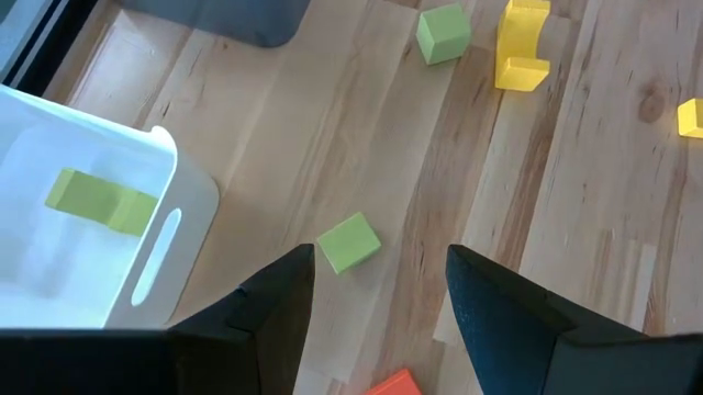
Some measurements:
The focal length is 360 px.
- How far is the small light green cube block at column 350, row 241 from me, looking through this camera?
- About 25 cm.
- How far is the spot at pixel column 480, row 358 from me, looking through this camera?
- About 9 cm.
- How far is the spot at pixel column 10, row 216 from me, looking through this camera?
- About 27 cm.
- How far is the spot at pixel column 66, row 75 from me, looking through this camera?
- About 30 cm.
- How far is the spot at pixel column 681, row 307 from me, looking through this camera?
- About 24 cm.
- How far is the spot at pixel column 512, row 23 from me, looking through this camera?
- About 28 cm.
